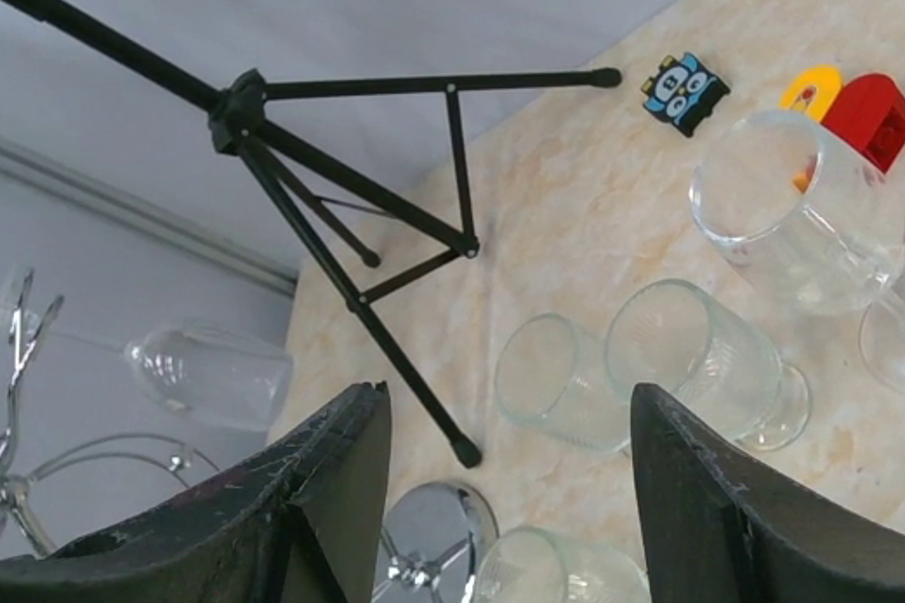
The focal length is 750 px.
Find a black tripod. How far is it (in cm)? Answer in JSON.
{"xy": [251, 138], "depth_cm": 54.8}
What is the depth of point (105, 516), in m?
0.798
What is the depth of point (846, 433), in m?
0.407
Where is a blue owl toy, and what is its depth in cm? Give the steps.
Position in the image: (685, 89)
Endpoints: (658, 119), (704, 67)
Size in pixels = √((704 - 658)² + (119 - 67)²) = 69 px
Actual size ≈ 5.2 cm
Depth = focal length × actual size / size in pixels = 750 × 5.2 / 69 = 56.5 cm
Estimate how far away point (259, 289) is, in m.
1.034
